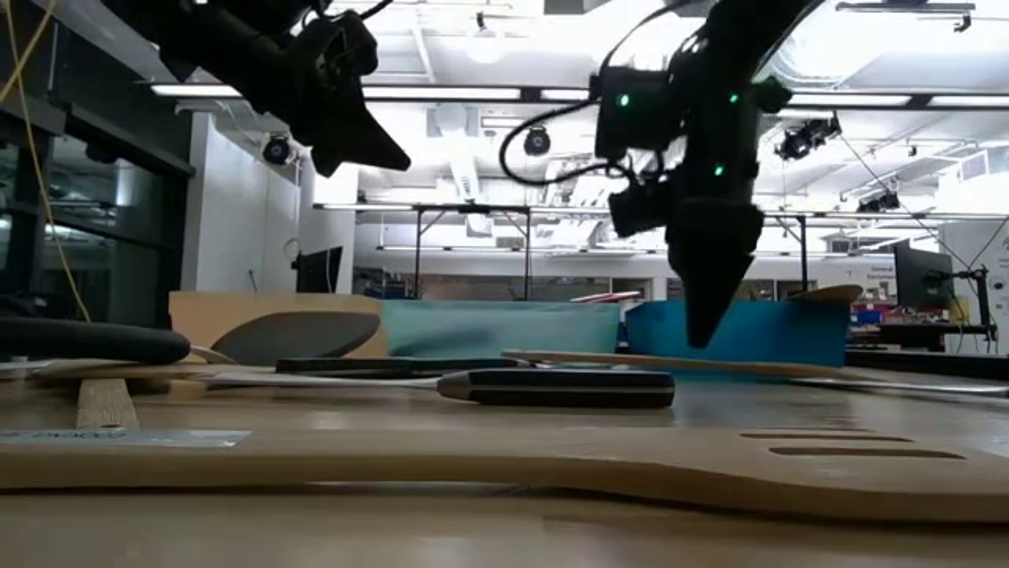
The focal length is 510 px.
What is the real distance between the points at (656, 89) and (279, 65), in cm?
28.4
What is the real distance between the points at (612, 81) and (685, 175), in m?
0.100
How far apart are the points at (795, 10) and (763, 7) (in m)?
0.026
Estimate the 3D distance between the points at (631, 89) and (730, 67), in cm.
8.1
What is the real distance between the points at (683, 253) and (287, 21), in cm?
39.0
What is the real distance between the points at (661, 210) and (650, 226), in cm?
3.2
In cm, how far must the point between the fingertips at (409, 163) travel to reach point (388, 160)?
1.8
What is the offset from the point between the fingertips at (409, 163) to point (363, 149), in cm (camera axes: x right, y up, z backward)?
-3.5, 0.7, 2.1
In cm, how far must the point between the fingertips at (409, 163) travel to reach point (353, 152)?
4.9
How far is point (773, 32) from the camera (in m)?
0.398
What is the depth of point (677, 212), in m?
0.344
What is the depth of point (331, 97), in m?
0.418
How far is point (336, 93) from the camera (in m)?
0.418
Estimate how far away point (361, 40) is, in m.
0.443
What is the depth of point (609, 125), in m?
0.422
